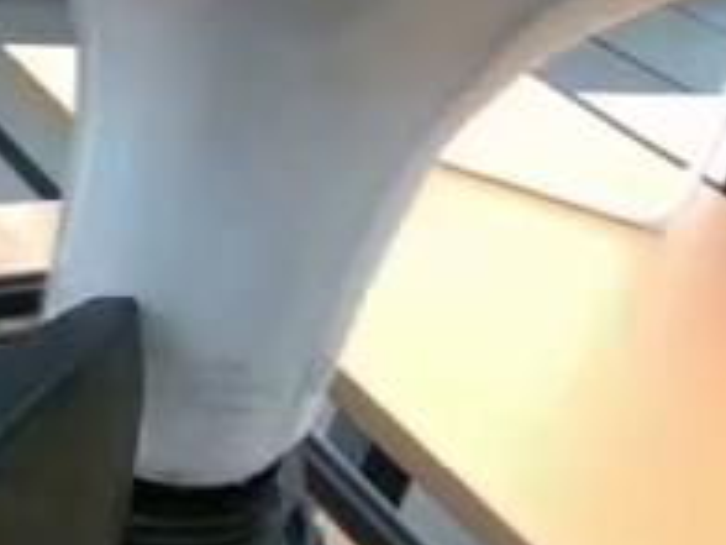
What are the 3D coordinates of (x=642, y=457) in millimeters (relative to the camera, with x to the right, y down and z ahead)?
(186, 121, 807)

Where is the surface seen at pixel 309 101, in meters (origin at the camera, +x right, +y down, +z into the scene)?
(-0.004, -0.014, 0.097)

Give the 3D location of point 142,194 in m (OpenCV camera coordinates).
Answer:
(-0.020, -0.007, 0.106)

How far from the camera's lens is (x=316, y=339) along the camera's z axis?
117 mm

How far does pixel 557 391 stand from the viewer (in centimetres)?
84.9

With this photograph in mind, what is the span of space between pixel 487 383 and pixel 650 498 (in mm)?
132

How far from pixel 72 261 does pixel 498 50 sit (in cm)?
4.8

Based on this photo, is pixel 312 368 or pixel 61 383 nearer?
pixel 61 383

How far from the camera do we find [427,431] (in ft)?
2.469

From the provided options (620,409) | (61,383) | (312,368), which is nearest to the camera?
(61,383)

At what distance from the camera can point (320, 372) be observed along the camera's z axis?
0.122 meters

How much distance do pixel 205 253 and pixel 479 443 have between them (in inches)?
26.45

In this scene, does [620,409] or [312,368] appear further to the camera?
[620,409]

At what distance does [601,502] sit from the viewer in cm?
75.1

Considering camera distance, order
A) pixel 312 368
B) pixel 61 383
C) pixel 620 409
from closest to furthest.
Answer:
1. pixel 61 383
2. pixel 312 368
3. pixel 620 409

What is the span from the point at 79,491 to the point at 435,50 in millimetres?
43

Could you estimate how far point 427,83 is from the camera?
9.6 centimetres

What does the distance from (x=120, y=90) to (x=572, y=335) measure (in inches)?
33.54

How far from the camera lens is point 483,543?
0.710 metres

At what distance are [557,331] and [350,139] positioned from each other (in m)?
0.844

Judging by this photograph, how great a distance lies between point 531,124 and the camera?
1.349 metres

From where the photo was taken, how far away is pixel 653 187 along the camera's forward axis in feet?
4.208
